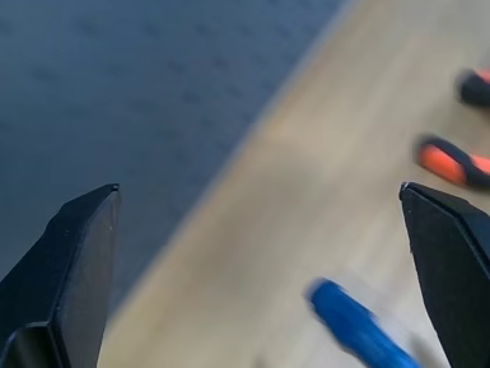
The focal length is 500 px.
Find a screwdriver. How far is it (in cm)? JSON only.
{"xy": [358, 330], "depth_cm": 23.1}
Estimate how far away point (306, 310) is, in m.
0.259
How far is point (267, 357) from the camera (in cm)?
25.4
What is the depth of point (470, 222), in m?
0.101
